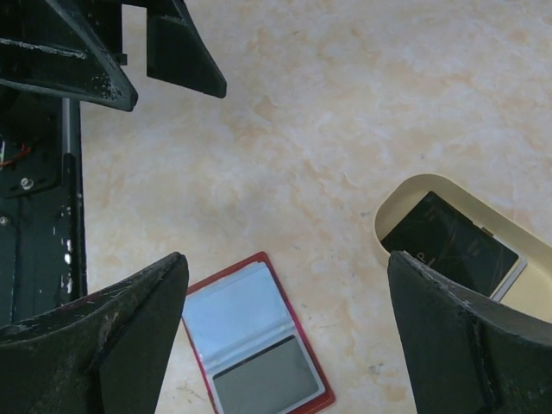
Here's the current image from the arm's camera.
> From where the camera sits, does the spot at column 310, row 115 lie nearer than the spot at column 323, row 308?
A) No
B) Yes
A
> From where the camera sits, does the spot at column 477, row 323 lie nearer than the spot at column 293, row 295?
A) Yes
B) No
A
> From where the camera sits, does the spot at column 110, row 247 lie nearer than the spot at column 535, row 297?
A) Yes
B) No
B
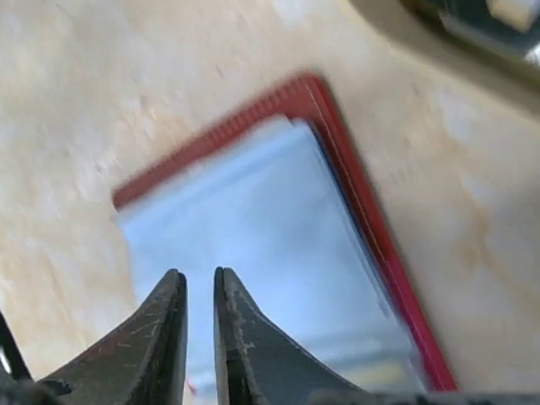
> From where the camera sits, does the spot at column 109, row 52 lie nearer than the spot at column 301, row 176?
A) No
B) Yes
A
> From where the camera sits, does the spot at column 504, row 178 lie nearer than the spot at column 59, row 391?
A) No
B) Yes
A
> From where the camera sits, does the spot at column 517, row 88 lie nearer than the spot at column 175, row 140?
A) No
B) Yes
B
